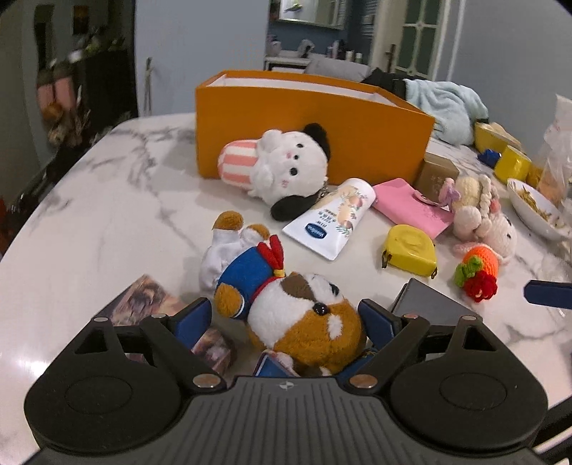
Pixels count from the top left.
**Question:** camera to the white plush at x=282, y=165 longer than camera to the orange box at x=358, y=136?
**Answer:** no

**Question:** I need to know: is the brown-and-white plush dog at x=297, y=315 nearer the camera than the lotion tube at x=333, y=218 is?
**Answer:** yes

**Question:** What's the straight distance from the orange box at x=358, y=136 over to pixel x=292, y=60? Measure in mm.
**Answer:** about 1800mm

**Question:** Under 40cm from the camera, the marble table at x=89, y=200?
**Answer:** yes

